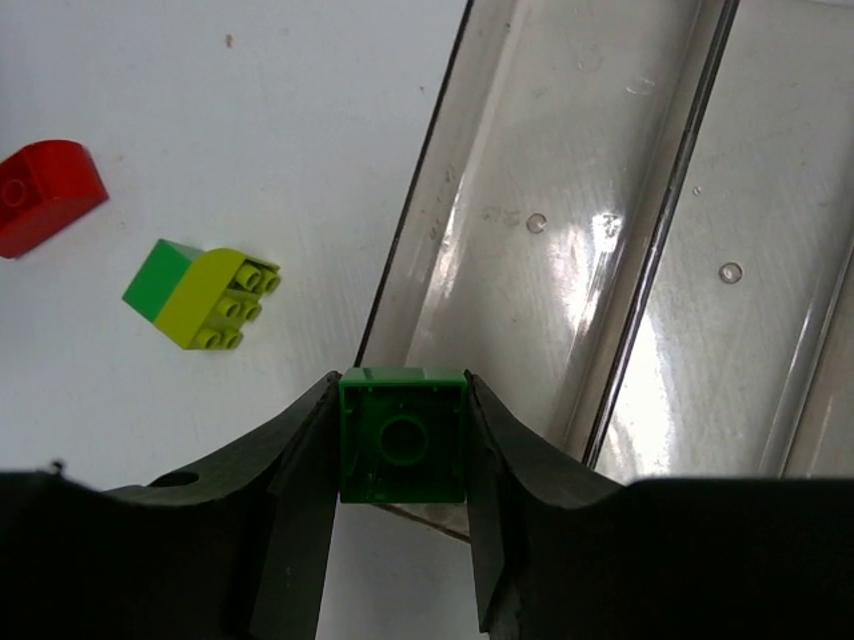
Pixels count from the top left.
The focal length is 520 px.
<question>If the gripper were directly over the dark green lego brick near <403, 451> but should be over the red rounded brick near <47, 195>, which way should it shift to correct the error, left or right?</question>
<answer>Left</answer>
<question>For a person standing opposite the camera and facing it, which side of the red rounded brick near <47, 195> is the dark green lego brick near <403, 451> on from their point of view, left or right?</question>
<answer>Left</answer>
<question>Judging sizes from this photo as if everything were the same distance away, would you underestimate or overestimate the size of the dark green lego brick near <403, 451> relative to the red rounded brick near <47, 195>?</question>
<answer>Overestimate</answer>
